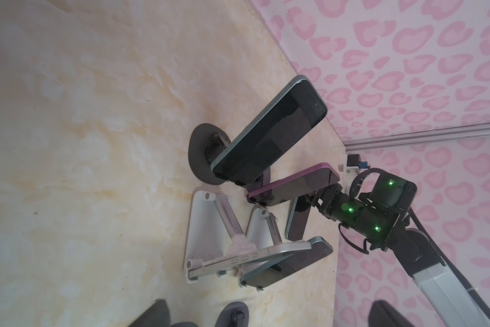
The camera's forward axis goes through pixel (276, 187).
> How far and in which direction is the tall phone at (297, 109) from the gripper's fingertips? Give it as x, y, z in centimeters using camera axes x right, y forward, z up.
[3.2, 14.1, 13.2]
